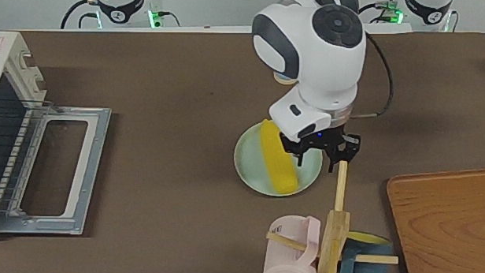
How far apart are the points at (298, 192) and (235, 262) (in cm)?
18.4
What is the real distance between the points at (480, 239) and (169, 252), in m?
0.588
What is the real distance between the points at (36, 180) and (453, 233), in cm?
82.4
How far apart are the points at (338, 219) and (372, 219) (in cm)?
38.8
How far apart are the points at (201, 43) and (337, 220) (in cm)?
75.6
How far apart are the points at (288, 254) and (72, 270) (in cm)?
43.8
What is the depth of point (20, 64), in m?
0.956
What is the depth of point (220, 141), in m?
1.047
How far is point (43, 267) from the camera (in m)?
0.880
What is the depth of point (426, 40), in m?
1.237
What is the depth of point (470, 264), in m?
0.892
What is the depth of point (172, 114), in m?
1.090
